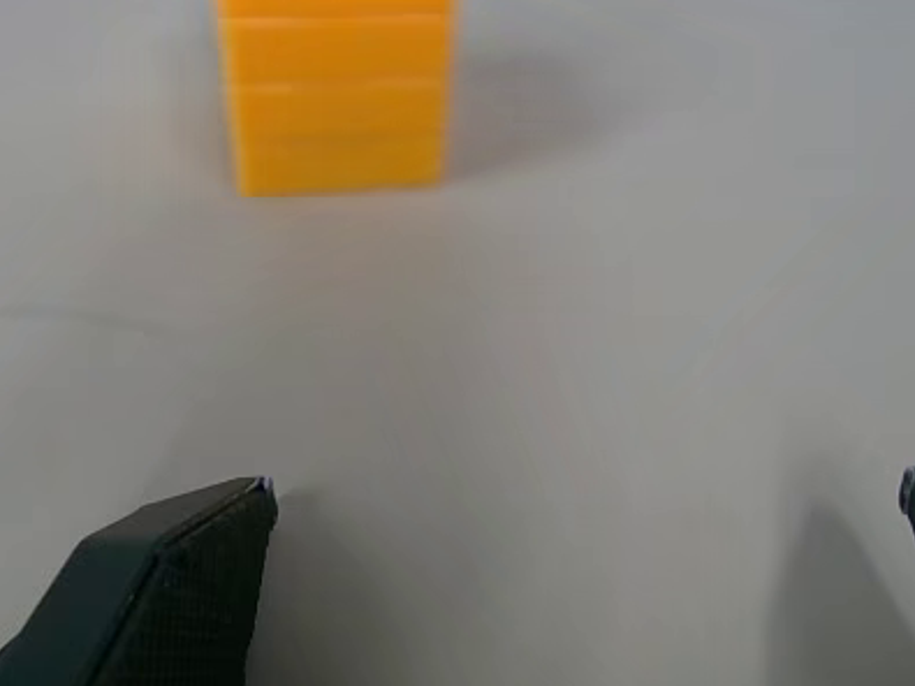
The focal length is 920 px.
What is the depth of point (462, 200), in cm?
14.3
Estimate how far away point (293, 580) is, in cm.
10.0
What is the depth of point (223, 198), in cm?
13.8
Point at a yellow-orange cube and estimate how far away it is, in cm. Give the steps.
Pixel: (341, 47)
Opposite edges: (221, 48), (452, 48)
Size in the image = 452 - 221 = 231 px
Real size ~ 3.0 cm
Distance from the camera = focal length * real size / size in the image = 920 * 3.0 / 231 = 11.9 cm
